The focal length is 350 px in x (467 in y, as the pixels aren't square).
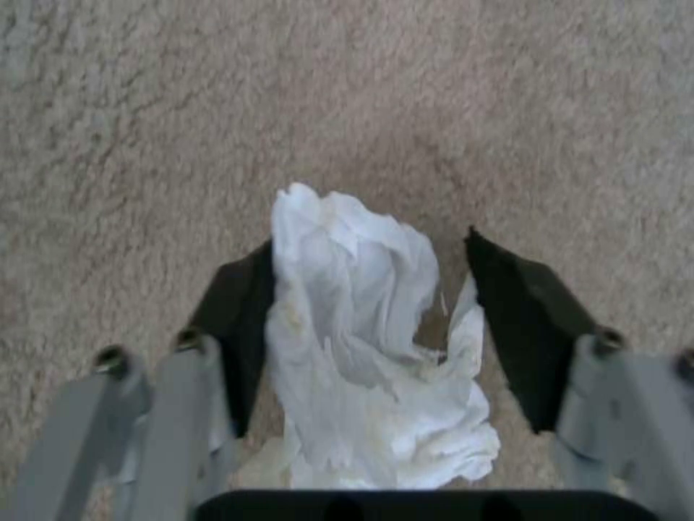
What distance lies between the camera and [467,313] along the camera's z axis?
124 millimetres

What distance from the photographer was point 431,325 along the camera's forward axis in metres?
0.128

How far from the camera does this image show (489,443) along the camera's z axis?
4.47 inches

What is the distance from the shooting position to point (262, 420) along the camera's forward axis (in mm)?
126

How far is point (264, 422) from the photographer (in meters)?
0.127

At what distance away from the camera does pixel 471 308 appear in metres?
0.124

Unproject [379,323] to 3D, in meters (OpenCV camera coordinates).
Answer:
(0.011, 0.015, 0.116)

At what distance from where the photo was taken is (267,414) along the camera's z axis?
127mm

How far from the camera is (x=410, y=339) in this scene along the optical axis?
117 millimetres

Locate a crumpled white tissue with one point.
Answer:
(368,346)
